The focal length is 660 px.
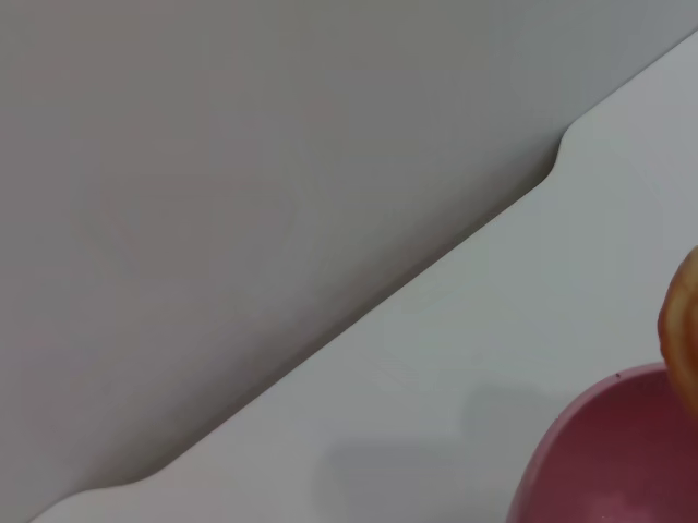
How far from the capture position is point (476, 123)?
0.406 m

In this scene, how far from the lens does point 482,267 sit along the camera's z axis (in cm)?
41.1

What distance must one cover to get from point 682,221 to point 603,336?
94 millimetres

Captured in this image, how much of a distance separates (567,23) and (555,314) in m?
0.175

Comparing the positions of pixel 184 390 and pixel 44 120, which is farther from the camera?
pixel 184 390

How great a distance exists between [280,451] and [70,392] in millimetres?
113

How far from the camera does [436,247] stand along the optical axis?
0.455 m

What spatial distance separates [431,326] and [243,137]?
16.2 cm

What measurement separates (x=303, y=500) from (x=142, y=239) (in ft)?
0.514

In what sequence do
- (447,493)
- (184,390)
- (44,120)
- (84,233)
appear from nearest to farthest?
(44,120), (84,233), (447,493), (184,390)

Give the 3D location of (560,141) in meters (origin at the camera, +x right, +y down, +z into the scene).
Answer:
(0.155, -0.087, 0.474)

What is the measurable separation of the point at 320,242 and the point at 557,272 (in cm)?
14.3

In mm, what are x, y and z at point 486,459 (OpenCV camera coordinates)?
(73, 99, 337)

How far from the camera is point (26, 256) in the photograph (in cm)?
27.5

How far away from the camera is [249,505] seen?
1.148 feet

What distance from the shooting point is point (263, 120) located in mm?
306

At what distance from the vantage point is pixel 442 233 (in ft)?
1.479

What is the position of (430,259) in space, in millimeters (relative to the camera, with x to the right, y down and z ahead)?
(61, -3, 459)

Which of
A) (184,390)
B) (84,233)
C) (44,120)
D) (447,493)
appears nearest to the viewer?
(44,120)

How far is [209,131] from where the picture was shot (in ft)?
0.960

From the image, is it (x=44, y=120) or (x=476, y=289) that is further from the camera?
(x=476, y=289)

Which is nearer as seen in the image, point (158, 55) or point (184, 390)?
point (158, 55)

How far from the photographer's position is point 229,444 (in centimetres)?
37.5
